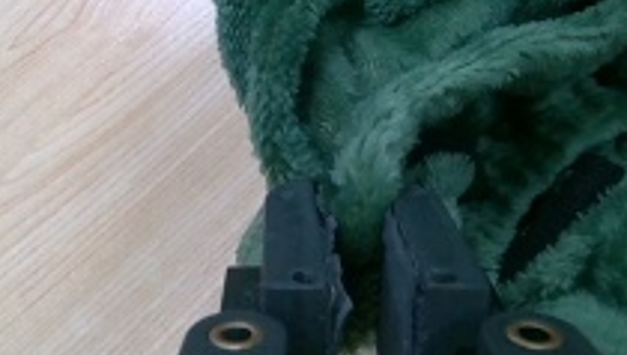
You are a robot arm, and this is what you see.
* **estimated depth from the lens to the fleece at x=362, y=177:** 93 mm
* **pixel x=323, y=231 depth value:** 89 mm
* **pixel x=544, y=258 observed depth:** 136 mm
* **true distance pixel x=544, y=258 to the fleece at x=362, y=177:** 61 mm
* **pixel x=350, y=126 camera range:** 101 mm
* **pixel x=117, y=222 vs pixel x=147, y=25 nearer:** pixel x=117, y=222
